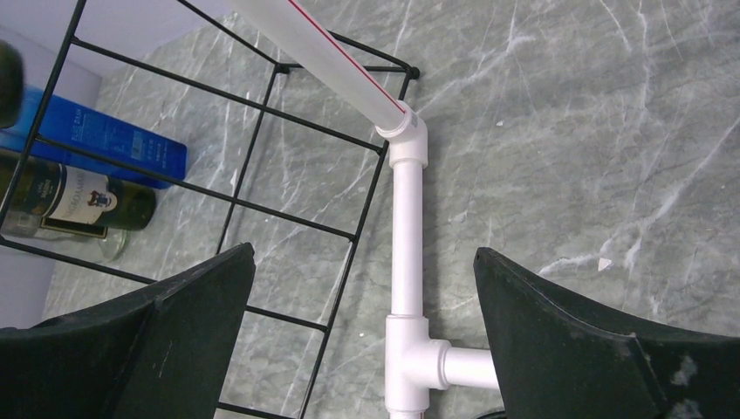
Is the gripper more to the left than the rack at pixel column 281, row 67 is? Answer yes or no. no
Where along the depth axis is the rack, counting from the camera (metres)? That's 0.481m.
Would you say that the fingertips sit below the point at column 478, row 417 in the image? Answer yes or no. No.
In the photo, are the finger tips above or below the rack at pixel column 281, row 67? The finger tips appear below the rack at pixel column 281, row 67 in the photo.
